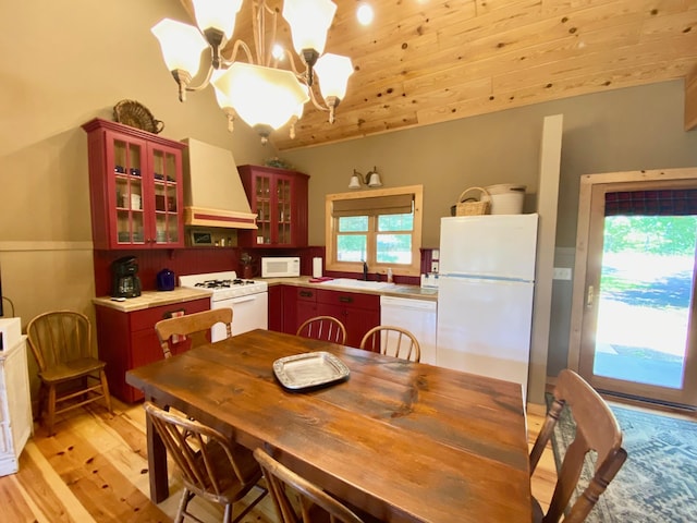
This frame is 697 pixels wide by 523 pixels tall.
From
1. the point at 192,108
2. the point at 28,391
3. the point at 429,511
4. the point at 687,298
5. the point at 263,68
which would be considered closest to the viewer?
the point at 429,511

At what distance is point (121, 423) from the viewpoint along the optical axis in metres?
2.26

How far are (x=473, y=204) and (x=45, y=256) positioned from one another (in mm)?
3523

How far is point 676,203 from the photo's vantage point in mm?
2428

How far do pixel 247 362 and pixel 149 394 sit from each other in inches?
17.4

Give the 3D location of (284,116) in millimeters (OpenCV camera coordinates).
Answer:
(-315, -718, 1493)

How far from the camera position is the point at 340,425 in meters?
1.07

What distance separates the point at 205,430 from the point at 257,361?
0.64 m

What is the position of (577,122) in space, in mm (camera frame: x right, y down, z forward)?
(2032, -1231, 2680)

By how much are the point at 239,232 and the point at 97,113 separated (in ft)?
5.65

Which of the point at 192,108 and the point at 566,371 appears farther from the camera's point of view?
the point at 192,108

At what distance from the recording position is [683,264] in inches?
97.7

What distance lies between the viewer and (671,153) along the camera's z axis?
7.97 feet

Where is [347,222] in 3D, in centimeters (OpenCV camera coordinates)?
(-1, -52, 403)

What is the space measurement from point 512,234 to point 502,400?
1508 millimetres

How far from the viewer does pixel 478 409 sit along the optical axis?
3.92 feet

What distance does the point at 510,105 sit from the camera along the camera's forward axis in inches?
115

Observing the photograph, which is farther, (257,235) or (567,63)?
(257,235)

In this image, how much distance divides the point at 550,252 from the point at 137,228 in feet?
11.5

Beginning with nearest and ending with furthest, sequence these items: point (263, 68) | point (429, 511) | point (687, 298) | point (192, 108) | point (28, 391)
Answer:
point (429, 511) < point (263, 68) < point (28, 391) < point (687, 298) < point (192, 108)

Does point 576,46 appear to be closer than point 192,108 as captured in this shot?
Yes

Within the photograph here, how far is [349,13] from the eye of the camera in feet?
8.52

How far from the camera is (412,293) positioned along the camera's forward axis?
2904mm
